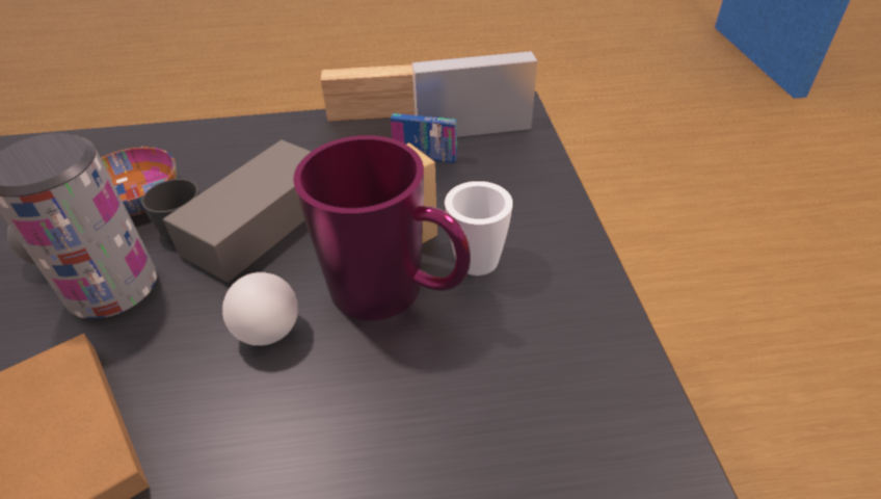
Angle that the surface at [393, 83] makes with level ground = 90 degrees
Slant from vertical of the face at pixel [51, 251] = 0 degrees
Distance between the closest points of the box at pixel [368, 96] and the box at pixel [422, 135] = 65 mm
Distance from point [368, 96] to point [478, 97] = 118 mm
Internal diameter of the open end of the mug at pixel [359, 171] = 75 mm
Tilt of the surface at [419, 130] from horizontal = 90 degrees
